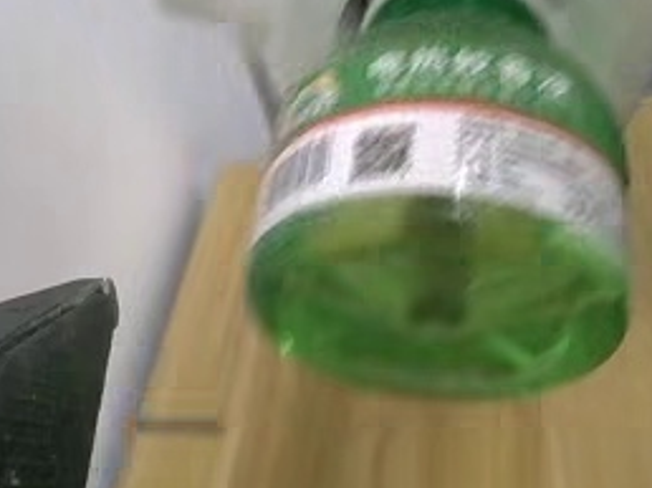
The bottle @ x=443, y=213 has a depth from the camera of 8.7 cm.
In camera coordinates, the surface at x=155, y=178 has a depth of 55.8 cm.
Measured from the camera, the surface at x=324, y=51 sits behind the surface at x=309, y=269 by 3.0 cm.
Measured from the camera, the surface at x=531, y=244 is 8.9 cm away.
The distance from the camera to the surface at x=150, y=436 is 47.8 cm.
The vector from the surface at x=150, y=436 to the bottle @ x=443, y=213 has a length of 41.2 cm.
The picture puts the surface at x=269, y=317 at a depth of 10.1 cm.
